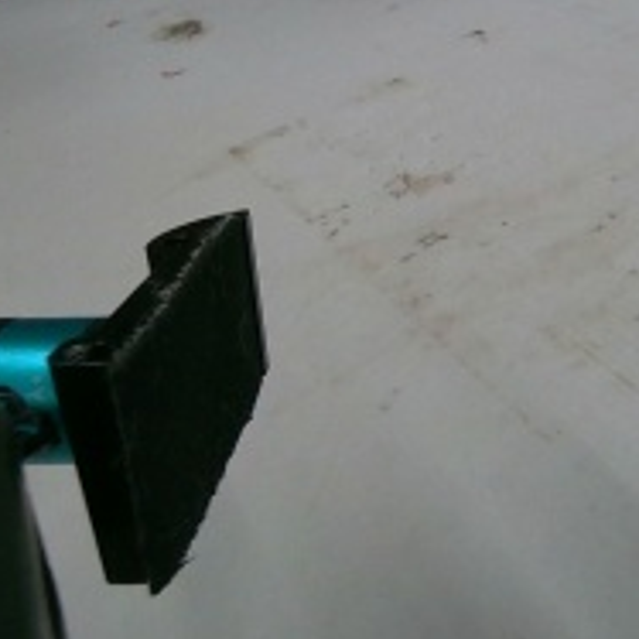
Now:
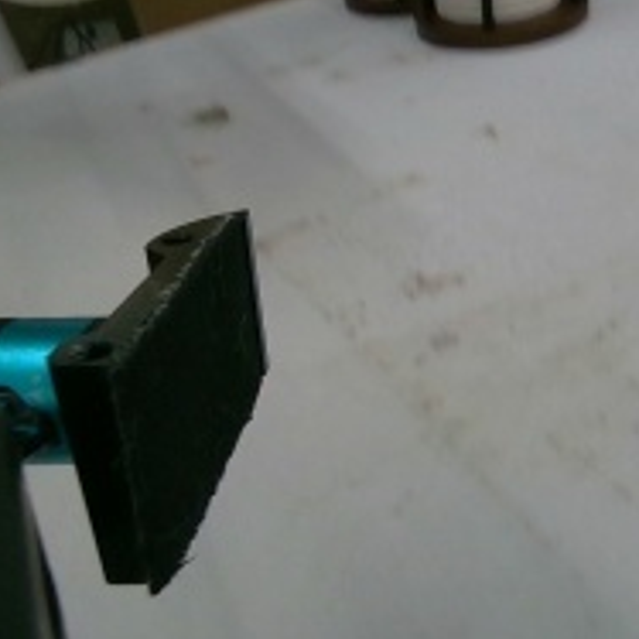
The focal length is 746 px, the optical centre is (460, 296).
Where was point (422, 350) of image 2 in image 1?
[408, 248]
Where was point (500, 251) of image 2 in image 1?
[491, 149]
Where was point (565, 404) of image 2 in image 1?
[562, 297]
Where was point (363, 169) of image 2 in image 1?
[345, 75]
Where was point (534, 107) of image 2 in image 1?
[525, 9]
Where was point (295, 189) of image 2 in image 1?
[273, 97]
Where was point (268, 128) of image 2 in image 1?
[244, 39]
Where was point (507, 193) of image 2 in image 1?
[497, 93]
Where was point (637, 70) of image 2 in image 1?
out of view
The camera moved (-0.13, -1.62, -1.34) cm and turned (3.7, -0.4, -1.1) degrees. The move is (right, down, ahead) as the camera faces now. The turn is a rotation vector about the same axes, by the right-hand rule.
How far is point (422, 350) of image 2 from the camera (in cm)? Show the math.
In image 1: (408, 248)
Lens distortion: small
Corrected for the turn = (408, 248) rotated by (-3.7, 0.4, 1.1) degrees = (414, 295)
Parallax in y = 295 - 350 = -55 px
Pixels from centre = 295 - 296 = -1 px
Depth = (focal length × move down - pixels from centre × move ahead) / parallax = (746 × (-1.62) - (-1) × (-1.34)) / (-55) = (-1208.52 - 1.34) / (-55) = -1209.86 / (-55) = 22.0 cm
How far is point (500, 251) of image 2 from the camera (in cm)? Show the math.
In image 1: (491, 149)
Lens distortion: small
Corrected for the turn = (491, 149) rotated by (-3.7, 0.4, 1.1) degrees = (498, 199)
Parallax in y = 199 - 251 = -52 px
Pixels from centre = 199 - 296 = -97 px
Depth = (focal length × move down - pixels from centre × move ahead) / parallax = (746 × (-1.62) - (-97) × (-1.34)) / (-52) = (-1208.52 - 129.98) / (-52) = -1338.5 / (-52) = 25.7 cm
